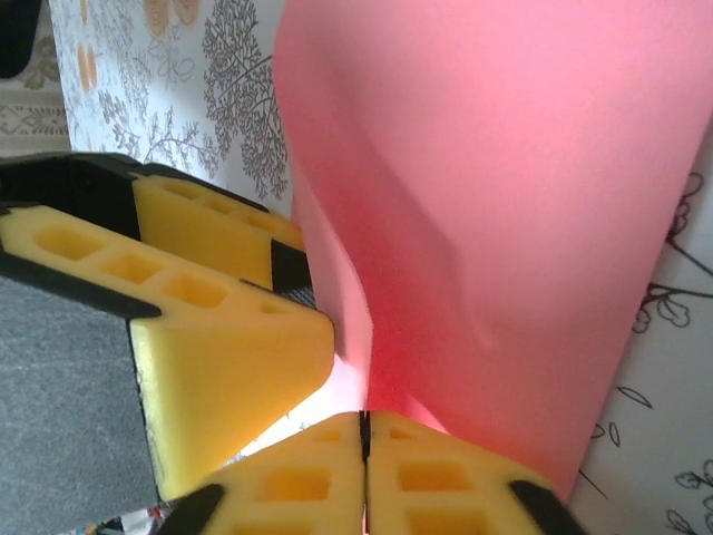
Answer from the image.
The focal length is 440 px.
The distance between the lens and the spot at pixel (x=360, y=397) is 0.094 meters.
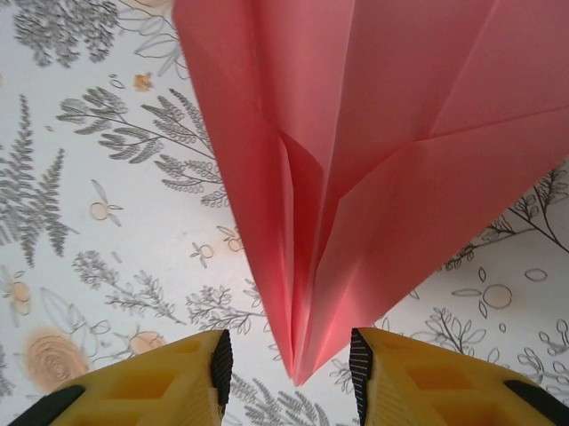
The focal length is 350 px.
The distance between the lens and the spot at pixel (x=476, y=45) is 0.090 meters.
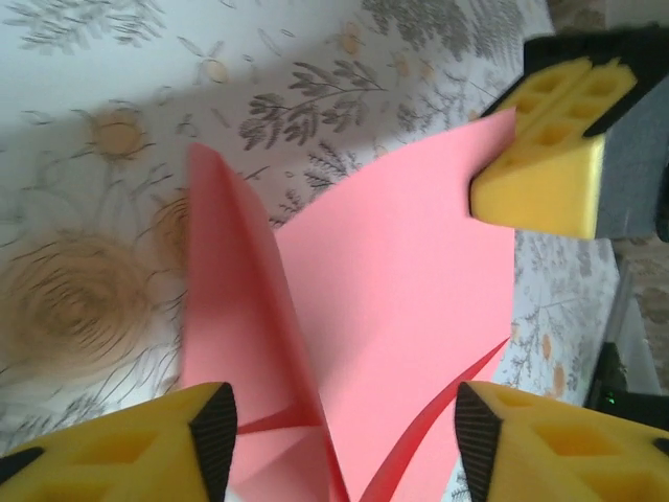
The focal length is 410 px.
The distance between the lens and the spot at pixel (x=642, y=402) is 0.396 meters.
